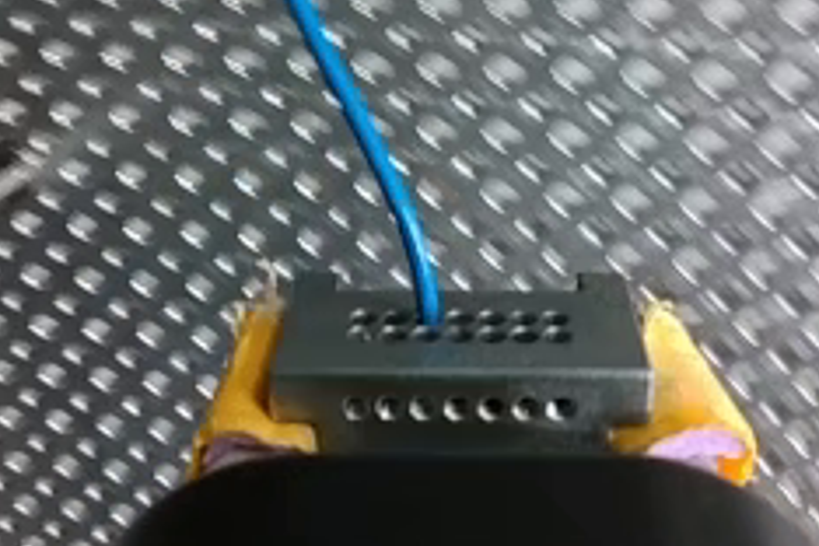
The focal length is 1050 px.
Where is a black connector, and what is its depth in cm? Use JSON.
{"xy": [460, 344], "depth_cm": 11.6}
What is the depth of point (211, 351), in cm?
36.5
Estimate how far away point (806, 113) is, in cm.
29.9
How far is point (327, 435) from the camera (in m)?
0.115
